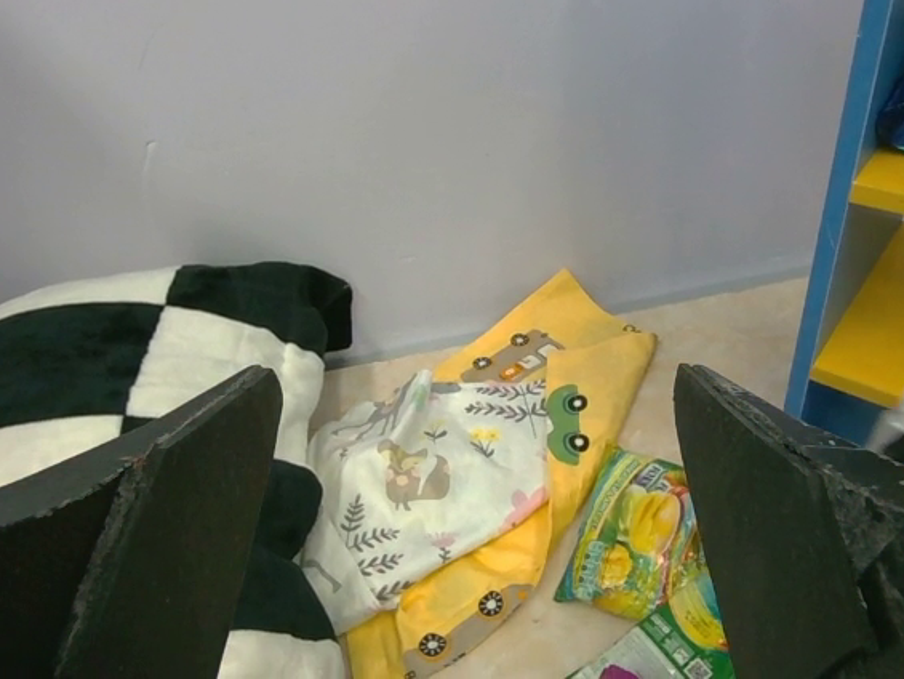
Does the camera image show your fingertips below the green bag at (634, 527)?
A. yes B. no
B
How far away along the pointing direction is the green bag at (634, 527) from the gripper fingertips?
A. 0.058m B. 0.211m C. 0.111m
C
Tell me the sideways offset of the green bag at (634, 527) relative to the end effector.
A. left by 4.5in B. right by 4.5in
B
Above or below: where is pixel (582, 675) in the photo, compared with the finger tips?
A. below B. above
A
